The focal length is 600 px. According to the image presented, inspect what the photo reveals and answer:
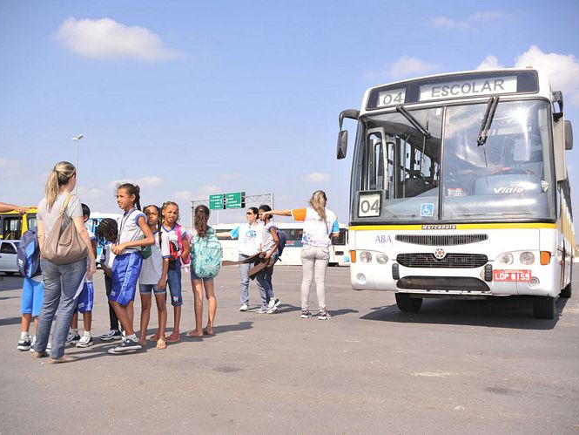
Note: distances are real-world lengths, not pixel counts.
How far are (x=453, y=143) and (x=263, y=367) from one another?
4749 mm

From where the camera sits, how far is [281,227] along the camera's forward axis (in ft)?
134

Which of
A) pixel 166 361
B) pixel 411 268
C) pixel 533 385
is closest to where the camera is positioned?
pixel 533 385

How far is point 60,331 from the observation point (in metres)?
5.82

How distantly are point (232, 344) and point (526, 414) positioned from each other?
11.8 ft

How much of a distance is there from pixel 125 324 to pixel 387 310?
19.3 ft

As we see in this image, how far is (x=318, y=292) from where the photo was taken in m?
9.45

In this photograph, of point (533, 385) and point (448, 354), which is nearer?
point (533, 385)

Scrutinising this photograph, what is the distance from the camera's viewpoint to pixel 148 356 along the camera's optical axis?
6.23 meters

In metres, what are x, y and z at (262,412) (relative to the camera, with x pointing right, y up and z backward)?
(-0.19, -1.37, -4.21)

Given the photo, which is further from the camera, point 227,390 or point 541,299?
point 541,299

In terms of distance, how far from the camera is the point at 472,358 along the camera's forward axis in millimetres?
6239

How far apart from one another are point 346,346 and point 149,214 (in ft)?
8.99

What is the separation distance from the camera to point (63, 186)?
5.94 m

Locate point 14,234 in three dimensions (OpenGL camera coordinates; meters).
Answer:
(-14.00, -0.84, -30.44)

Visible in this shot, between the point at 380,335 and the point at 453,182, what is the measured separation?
95.9 inches

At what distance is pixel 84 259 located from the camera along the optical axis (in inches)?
235

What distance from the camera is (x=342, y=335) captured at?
25.5ft

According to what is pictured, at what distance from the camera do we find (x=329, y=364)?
583 centimetres

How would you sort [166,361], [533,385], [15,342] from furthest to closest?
[15,342], [166,361], [533,385]

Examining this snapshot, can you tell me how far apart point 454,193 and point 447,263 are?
1.00m

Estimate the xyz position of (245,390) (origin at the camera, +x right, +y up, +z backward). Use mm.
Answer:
(-351, -1390, -4827)

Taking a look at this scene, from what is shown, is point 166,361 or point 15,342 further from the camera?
point 15,342
